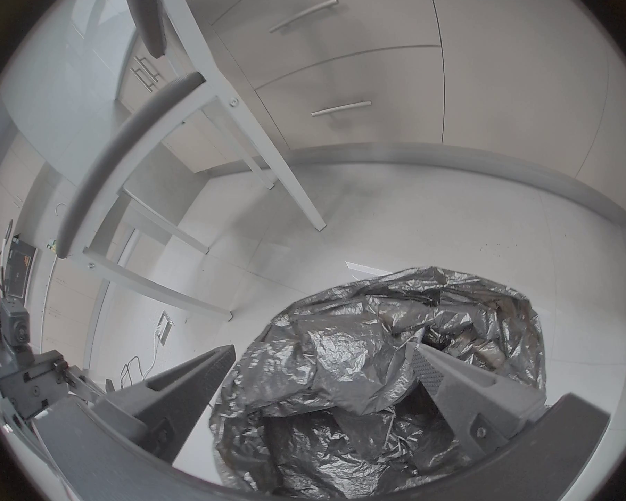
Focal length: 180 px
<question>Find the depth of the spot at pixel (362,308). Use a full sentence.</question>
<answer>The spot at pixel (362,308) has a depth from the camera of 11.4 centimeters.</answer>
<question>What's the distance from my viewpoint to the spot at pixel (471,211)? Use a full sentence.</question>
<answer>The camera is separated from the spot at pixel (471,211) by 33.7 centimeters.</answer>
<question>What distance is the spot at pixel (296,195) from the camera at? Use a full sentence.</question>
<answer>Looking through the camera, the spot at pixel (296,195) is about 37.3 centimeters away.</answer>
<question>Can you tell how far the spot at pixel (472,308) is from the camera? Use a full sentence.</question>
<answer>Relative to the camera, the spot at pixel (472,308) sits at a depth of 8.4 centimeters.</answer>
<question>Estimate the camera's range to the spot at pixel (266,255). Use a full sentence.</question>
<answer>The spot at pixel (266,255) appears at a camera distance of 52.4 centimeters.</answer>
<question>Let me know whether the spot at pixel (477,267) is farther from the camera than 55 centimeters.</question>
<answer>no</answer>
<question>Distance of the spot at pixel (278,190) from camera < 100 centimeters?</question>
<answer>yes</answer>
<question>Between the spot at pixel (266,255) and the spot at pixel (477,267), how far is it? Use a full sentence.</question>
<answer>The distance separating the spot at pixel (477,267) and the spot at pixel (266,255) is roughly 53.0 centimeters.</answer>
